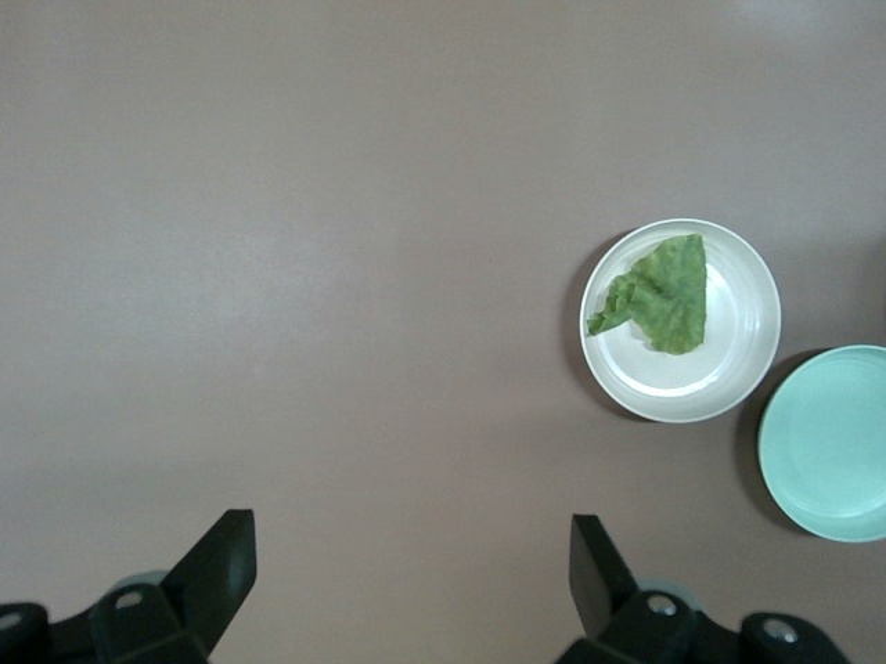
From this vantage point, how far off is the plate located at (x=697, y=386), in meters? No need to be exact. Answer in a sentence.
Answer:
Looking through the camera, the plate located at (x=697, y=386) is about 0.53 m away.
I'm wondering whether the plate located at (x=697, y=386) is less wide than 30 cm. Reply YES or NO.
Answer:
YES.
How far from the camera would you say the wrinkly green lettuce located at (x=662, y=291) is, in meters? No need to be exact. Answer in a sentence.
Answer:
Along the camera's viewing axis, the wrinkly green lettuce located at (x=662, y=291) is 0.52 m out.
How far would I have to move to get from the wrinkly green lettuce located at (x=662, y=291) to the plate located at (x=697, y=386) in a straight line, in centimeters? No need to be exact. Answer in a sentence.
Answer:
As the crow flies, the wrinkly green lettuce located at (x=662, y=291) to the plate located at (x=697, y=386) is 10 cm.
